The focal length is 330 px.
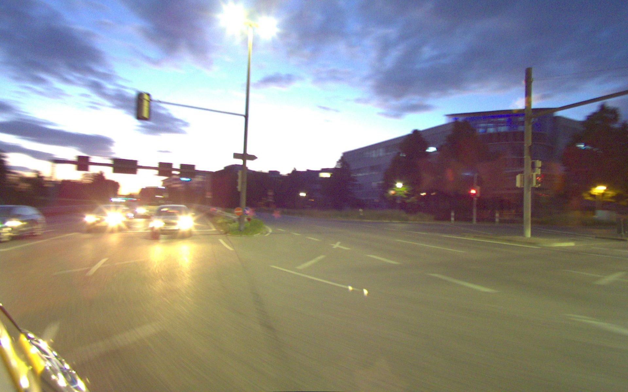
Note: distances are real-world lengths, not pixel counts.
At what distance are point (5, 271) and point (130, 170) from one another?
4866 cm

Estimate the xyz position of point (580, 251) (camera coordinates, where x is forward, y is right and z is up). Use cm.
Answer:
(1155, 960, -194)

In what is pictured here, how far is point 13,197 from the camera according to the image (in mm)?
41291

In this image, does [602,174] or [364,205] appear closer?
[602,174]

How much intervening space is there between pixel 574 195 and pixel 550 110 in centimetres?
2804

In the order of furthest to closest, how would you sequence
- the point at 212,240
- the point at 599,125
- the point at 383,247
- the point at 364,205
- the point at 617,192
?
the point at 364,205
the point at 599,125
the point at 617,192
the point at 212,240
the point at 383,247

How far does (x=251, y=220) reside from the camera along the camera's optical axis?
816 inches

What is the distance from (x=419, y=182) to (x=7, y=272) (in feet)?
126

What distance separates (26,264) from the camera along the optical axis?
824 cm

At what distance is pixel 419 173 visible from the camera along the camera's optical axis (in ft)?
133

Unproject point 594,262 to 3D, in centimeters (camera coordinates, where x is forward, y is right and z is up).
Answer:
(929, 812, -186)

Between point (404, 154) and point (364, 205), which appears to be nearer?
point (404, 154)

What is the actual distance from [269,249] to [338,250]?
7.95 feet

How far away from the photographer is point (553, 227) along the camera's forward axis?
24.4m

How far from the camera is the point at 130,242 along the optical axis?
1319 cm

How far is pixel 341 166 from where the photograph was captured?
199 ft

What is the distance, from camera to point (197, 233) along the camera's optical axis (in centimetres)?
1849

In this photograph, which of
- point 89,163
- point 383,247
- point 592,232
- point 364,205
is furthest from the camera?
point 364,205

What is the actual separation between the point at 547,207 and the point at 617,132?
34.8ft

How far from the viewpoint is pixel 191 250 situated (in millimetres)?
11055

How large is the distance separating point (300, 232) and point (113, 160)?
139 feet

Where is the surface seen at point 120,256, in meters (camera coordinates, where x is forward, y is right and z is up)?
(9.74, -5.64, -1.78)

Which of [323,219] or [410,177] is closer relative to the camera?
[323,219]
